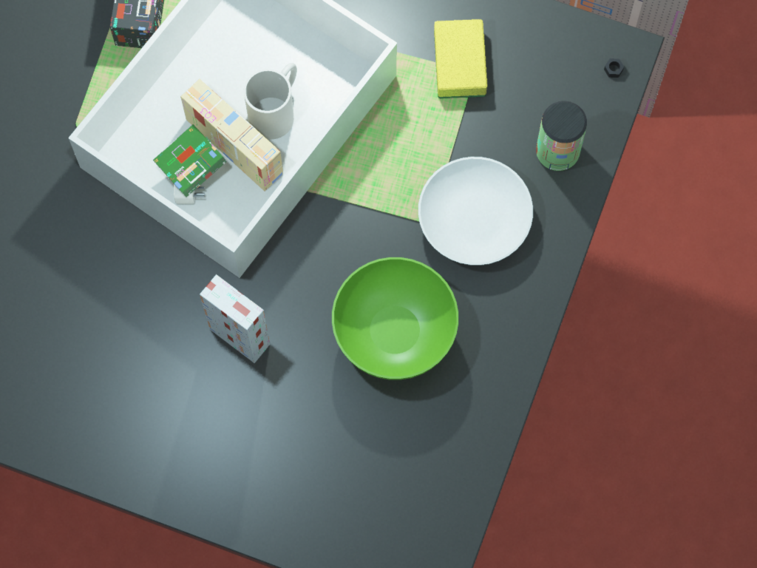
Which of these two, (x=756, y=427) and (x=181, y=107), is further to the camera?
(x=756, y=427)

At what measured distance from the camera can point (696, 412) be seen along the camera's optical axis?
3886mm

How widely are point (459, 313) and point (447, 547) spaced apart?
34.9cm

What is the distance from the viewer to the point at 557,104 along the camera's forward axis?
295.1 cm

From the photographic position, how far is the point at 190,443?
115.09 inches

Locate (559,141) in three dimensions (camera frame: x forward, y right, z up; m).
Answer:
(2.937, 0.262, 0.207)

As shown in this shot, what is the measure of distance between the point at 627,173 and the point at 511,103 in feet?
3.27

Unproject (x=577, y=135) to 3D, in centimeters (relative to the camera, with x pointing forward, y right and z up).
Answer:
(293.7, 28.9, 21.5)

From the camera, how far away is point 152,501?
2.90m

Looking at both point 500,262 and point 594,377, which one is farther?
point 594,377

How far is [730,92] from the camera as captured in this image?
4087 mm

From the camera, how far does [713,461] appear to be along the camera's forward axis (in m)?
3.86

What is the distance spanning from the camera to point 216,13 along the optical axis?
10.246ft

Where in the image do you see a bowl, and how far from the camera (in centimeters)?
(395, 318), 297.6 centimeters

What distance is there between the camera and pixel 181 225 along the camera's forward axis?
294.6 centimetres

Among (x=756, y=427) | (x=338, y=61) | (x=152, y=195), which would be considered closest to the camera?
(x=152, y=195)

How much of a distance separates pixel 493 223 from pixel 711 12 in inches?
51.90

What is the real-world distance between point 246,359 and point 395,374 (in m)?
0.22
